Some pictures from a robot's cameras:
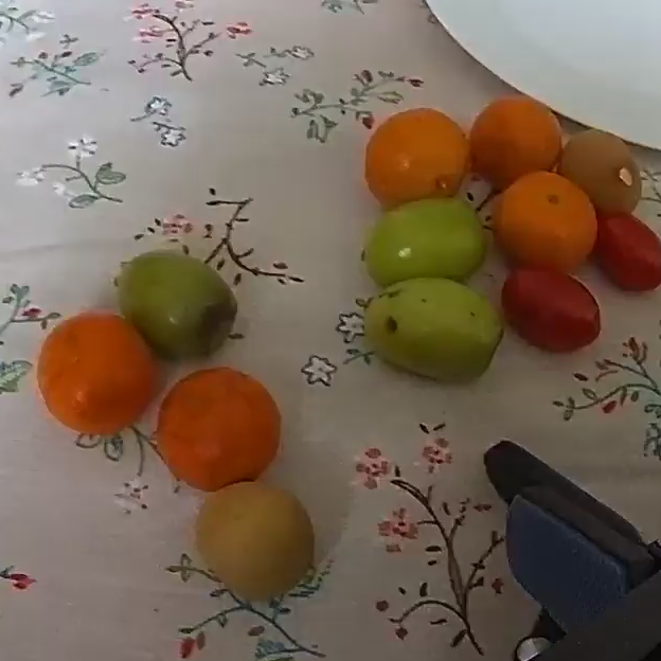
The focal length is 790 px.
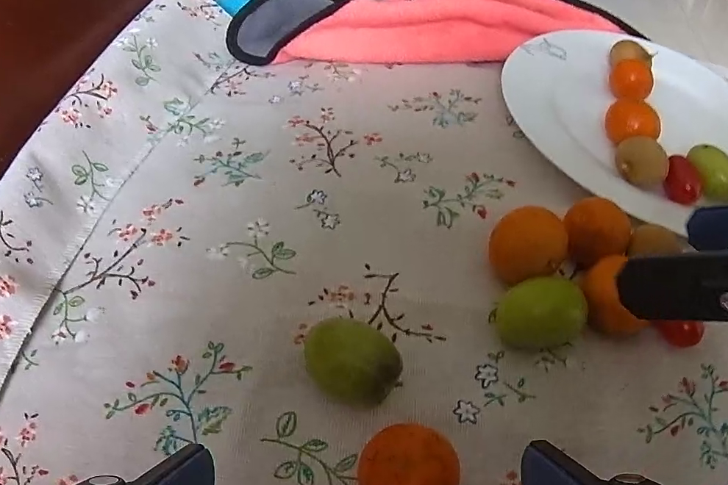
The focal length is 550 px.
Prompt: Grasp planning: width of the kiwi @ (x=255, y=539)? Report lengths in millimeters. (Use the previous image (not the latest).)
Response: 30 mm.

